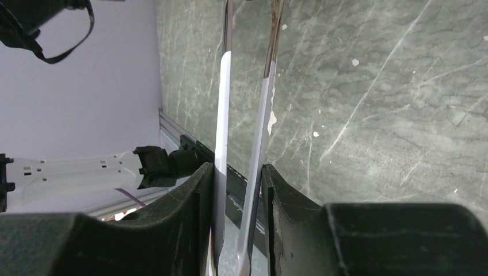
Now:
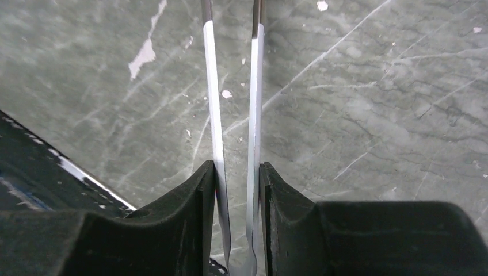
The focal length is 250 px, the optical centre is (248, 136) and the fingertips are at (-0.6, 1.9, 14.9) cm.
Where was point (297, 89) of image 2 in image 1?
[355, 122]
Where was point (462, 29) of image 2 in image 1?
[472, 42]
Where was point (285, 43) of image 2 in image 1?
[340, 94]
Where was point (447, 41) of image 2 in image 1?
[461, 56]
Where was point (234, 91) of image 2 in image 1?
[319, 131]
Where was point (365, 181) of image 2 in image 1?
[427, 185]
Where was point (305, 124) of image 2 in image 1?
[367, 146]
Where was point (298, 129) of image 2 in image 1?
[364, 149]
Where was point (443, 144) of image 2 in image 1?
out of view
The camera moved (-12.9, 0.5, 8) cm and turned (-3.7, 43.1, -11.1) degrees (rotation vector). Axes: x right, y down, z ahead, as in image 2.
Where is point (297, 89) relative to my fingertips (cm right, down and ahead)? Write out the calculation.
Match in image 1: (355, 122)
Lens distortion: small
Without the rotation = (355, 122) rotated by (3.7, -43.1, 11.1) degrees = (161, 107)
Disparity in x = 161 - 297 = -136 px
Pixels from centre = 161 - 248 = -87 px
Depth = (focal length * move right - pixels from centre * move ahead) / disparity = (250 * (-12.9) - (-87) * 8) / (-136) = (-3225 - (-696)) / (-136) = -2529 / (-136) = 18.6 cm
Right of the camera = (x - centre x) * depth / focal length = (297 - 248) * 18.6 / 250 = 3.6 cm
Down from the camera = (y - centre y) * depth / focal length = (89 - 136) * 18.6 / 250 = -3.5 cm
From the fingertips = (right, down, depth) - fingertips = (3.6, -3.5, 18.6) - (-0.6, 1.9, 14.9) = (4.2, -5.4, 3.7) cm
Between the fingers? no
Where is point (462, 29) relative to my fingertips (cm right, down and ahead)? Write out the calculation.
Match in image 1: (472, 42)
Lens distortion: small
Without the rotation = (472, 42) rotated by (3.7, -43.1, 11.1) degrees = (256, 69)
Disparity in x = 256 - 462 = -206 px
Pixels from centre = 256 - 248 = 8 px
Depth = (focal length * move right - pixels from centre * move ahead) / disparity = (250 * (-12.9) - 8 * 8) / (-206) = (-3225 - 64) / (-206) = -3289 / (-206) = 16.0 cm
Right of the camera: about 13.9 cm
Down from the camera: about -6.9 cm
From the fingertips = (right, down, depth) - fingertips = (13.9, -6.9, 16.0) - (-0.6, 1.9, 14.9) = (14.5, -8.8, 1.1) cm
Between the fingers? no
